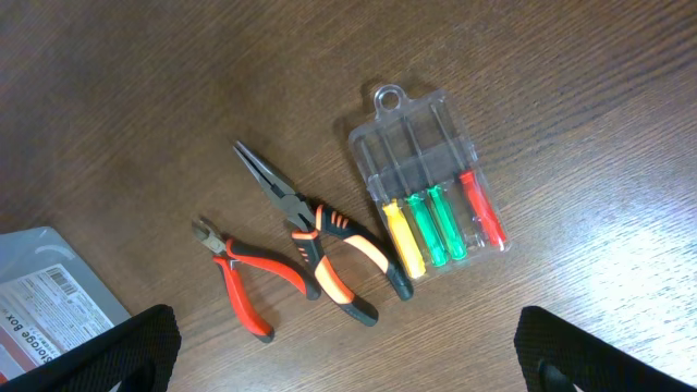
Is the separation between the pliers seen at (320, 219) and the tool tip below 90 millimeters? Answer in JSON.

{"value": false}

